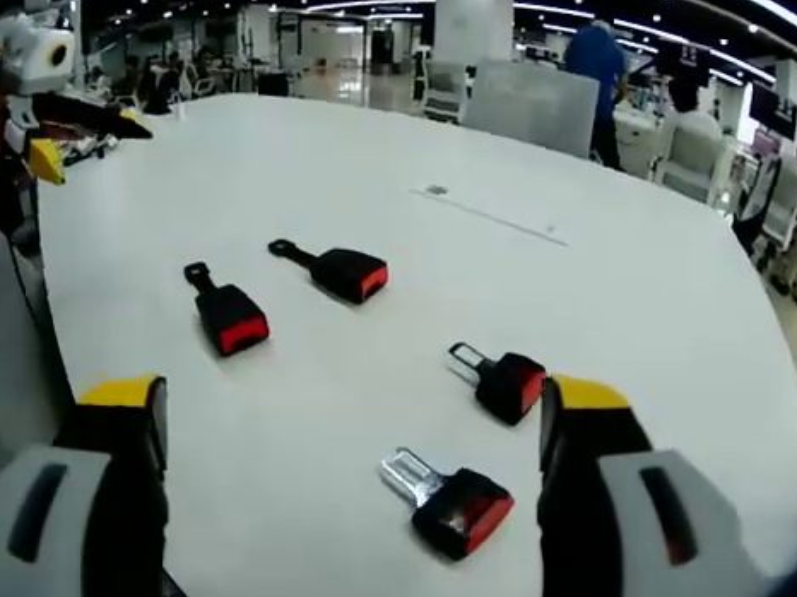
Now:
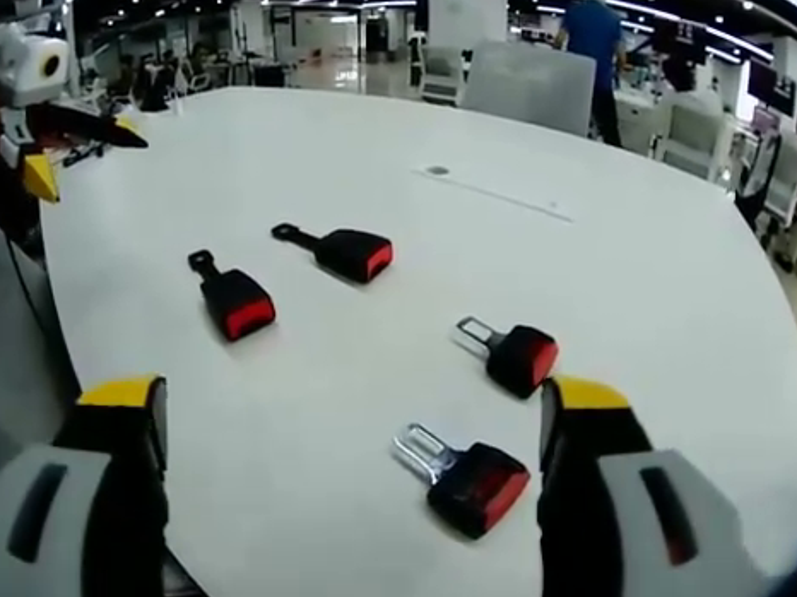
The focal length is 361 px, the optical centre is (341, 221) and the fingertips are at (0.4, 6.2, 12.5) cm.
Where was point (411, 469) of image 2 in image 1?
[397, 492]
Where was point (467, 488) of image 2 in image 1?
[452, 512]
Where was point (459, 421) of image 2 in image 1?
[446, 446]
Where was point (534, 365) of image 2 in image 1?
[523, 392]
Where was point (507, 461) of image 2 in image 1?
[491, 487]
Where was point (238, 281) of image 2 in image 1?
[233, 296]
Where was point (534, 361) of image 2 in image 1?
[524, 389]
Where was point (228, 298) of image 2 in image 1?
[222, 313]
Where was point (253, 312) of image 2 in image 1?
[247, 328]
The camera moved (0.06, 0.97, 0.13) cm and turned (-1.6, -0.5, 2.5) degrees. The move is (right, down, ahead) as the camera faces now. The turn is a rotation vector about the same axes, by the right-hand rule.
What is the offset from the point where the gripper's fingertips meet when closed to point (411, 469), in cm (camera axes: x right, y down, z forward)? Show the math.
Match in image 1: (397, 492)
Lens distortion: too large to triangulate
Depth by eye ≈ 18.2 cm
Right of the camera ≈ 4.3 cm
Down from the camera ≈ 15.3 cm
Offset = (right, down, depth) - fingertips = (4.3, 15.3, 18.2) - (0.4, 6.2, 12.5) = (3.9, 9.1, 5.7) cm
Between the fingers? no
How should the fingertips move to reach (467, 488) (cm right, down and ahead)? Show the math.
Match in image 1: (452, 512)
Lens distortion: too large to triangulate
Depth by eye ≈ 14.6 cm
Right of the camera ≈ 6.8 cm
Down from the camera ≈ 14.4 cm
Offset = (right, down, depth) - fingertips = (6.8, 14.4, 14.6) - (0.4, 6.2, 12.5) = (6.4, 8.2, 2.1) cm
Between the fingers? no
